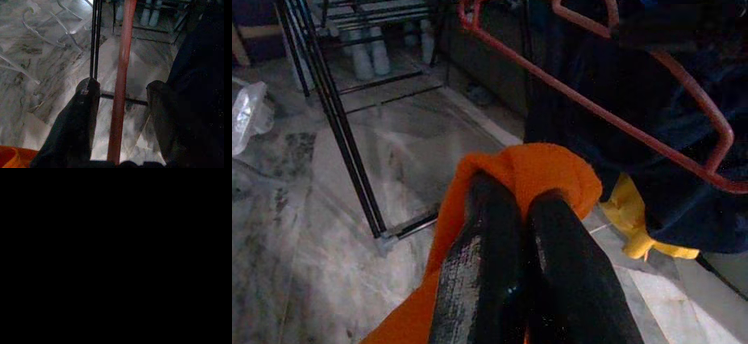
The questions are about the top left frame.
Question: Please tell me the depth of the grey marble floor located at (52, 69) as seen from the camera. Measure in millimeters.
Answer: Looks like 972 millimeters.

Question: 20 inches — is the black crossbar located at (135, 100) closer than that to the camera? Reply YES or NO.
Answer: NO

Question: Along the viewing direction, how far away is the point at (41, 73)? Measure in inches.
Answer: It's roughly 37.5 inches from the lens.

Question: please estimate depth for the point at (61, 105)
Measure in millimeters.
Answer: About 839 millimeters from the camera.

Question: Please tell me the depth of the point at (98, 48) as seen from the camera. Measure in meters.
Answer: About 0.693 meters.

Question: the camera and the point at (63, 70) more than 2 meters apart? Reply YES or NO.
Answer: NO

